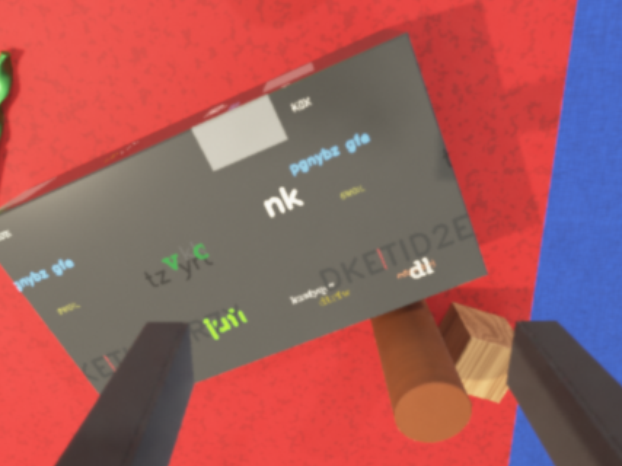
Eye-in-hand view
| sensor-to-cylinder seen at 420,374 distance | 8.2 in |
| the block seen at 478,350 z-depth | 9.8 in |
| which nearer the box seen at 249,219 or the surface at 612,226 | the box seen at 249,219 |
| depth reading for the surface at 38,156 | 9.2 in |
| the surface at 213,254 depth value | 8.0 in |
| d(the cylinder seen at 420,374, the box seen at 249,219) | 3.8 in |
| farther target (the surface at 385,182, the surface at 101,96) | the surface at 101,96 |
